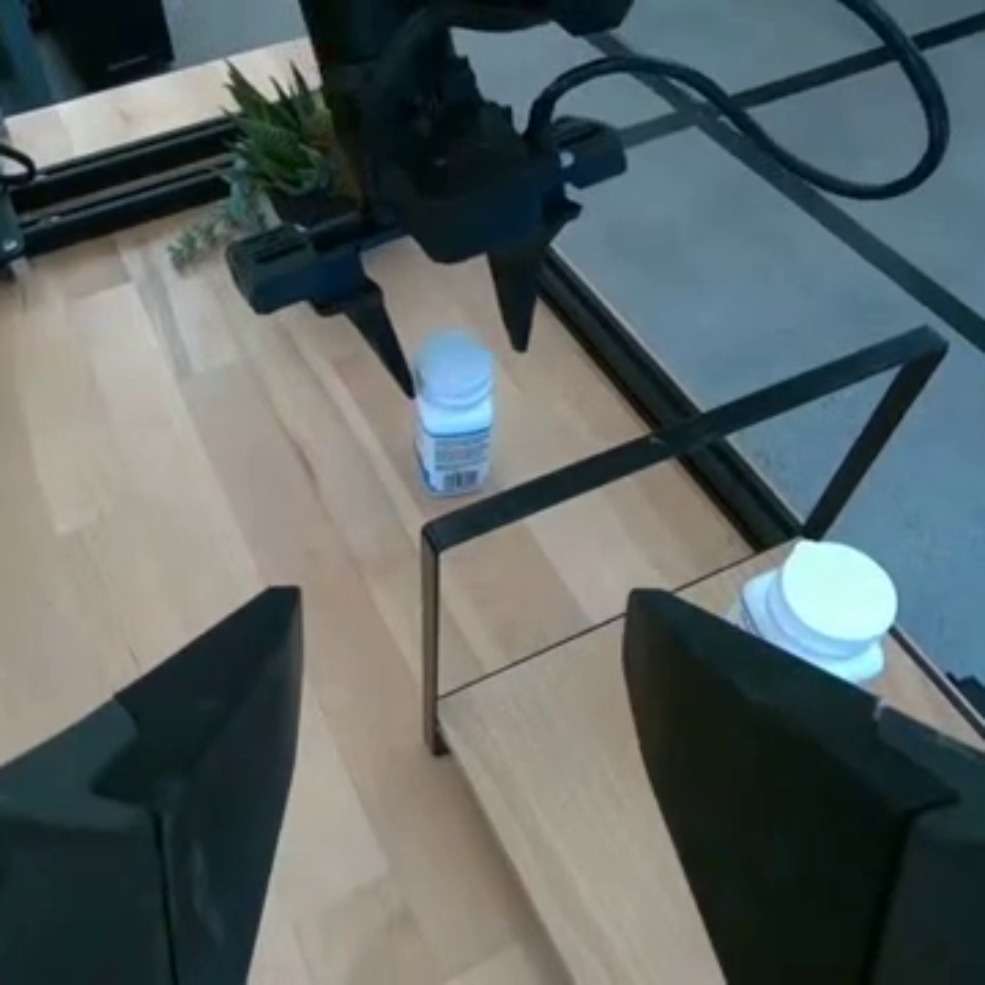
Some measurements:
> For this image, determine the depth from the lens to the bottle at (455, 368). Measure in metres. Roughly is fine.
Estimated at 0.44 metres.
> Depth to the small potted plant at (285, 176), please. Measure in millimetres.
About 564 millimetres from the camera.
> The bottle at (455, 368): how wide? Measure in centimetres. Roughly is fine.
Probably around 4 centimetres.
